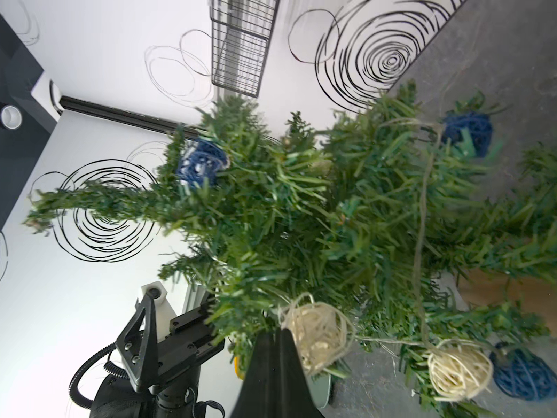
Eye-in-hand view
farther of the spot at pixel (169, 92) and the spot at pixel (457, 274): spot at pixel (169, 92)
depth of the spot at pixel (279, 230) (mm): 140
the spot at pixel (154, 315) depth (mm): 256
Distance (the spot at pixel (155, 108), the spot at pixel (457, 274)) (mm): 905
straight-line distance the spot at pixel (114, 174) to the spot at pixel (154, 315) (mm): 685
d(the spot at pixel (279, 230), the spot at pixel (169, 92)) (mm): 763
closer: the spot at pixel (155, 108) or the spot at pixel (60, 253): spot at pixel (60, 253)
